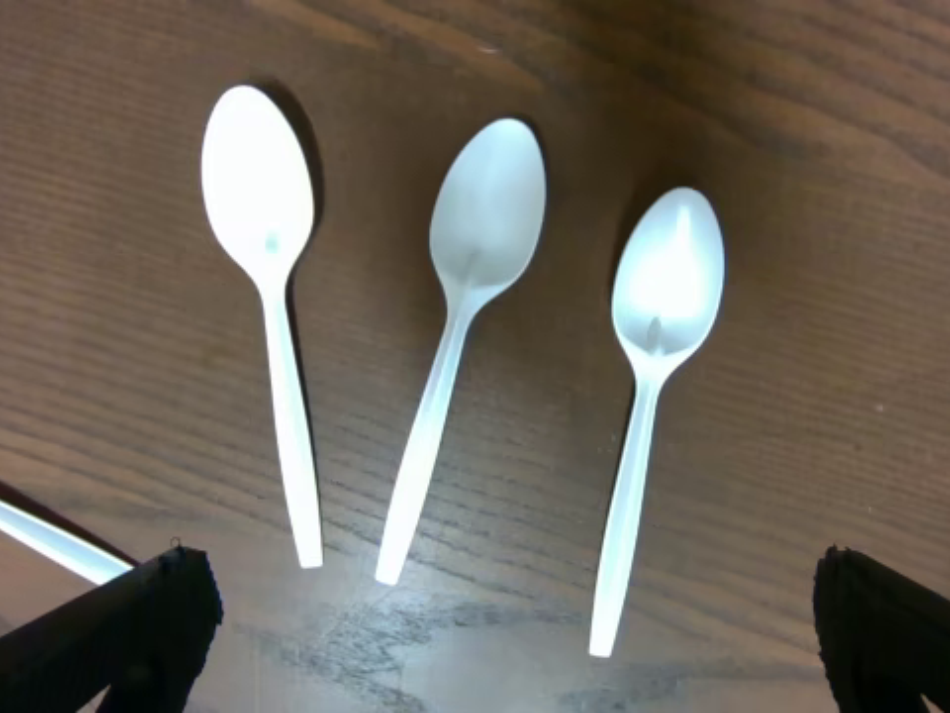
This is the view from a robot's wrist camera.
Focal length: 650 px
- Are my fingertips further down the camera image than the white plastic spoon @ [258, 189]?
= yes
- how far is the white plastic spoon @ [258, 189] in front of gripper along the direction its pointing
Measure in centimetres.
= 15.4
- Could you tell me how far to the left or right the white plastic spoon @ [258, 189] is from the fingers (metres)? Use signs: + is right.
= -0.086
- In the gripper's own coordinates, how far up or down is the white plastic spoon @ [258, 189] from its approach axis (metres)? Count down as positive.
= -0.027
